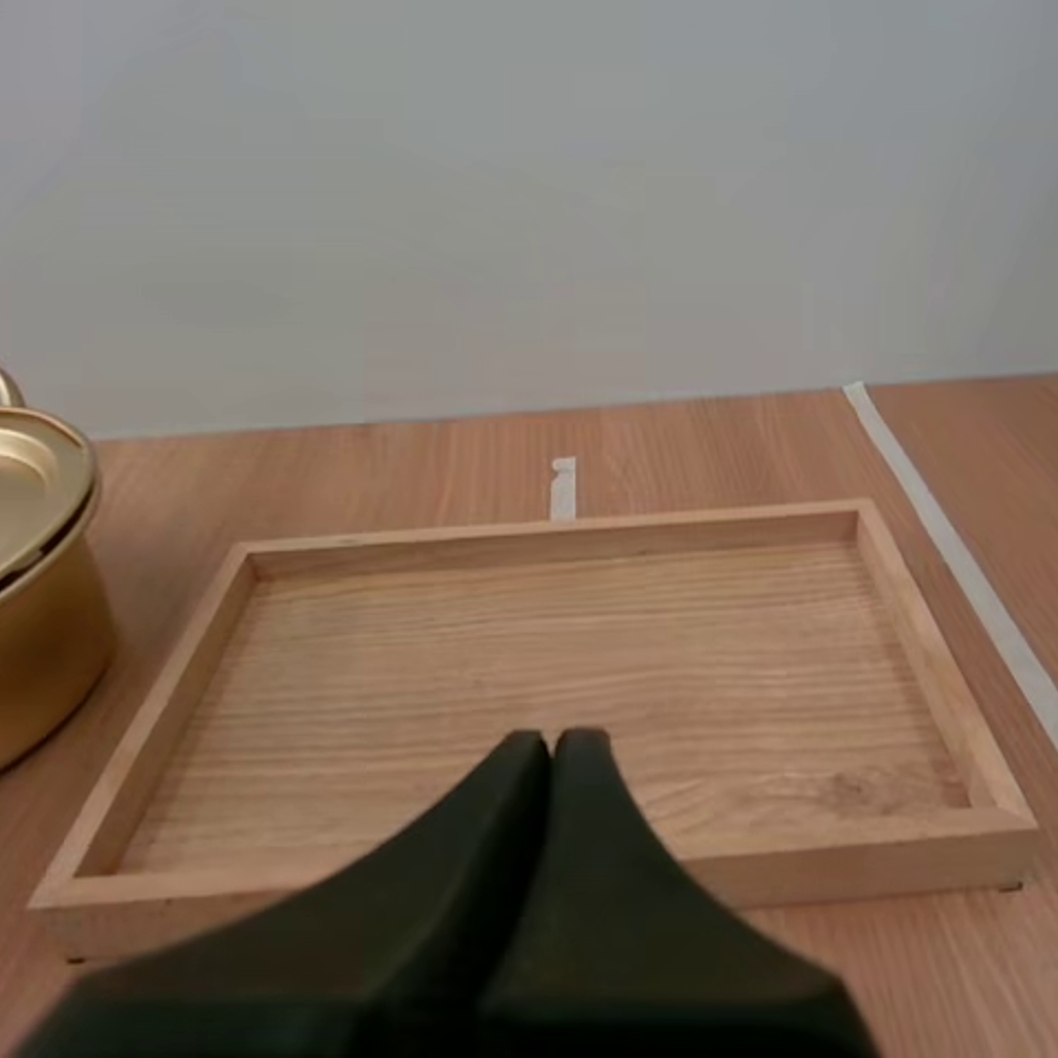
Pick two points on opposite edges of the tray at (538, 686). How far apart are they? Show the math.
Actual size ~ 26.0 cm
Edge pixels: (112, 756), (969, 687)
Apparent size = sqrt((969 - 112)**2 + (756 - 687)**2) = 860 px
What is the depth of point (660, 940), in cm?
6.2
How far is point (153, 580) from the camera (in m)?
0.365
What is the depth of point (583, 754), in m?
0.113
